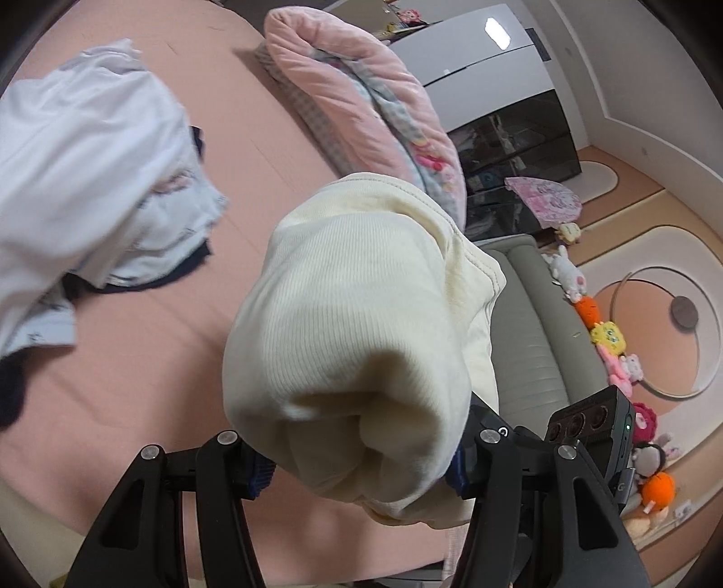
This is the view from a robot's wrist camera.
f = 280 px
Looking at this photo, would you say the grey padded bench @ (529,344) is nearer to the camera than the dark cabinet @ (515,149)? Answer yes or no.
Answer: Yes.
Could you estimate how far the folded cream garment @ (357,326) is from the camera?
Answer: 0.060 m.
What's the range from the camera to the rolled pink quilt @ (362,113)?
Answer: 0.603 m.
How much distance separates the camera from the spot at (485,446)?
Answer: 0.073 m.
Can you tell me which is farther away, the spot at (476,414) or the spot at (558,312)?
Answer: The spot at (558,312).
